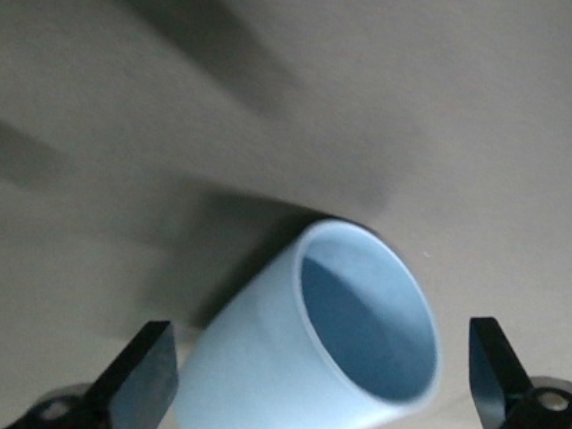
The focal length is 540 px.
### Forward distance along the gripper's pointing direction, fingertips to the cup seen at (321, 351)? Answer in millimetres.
14 mm

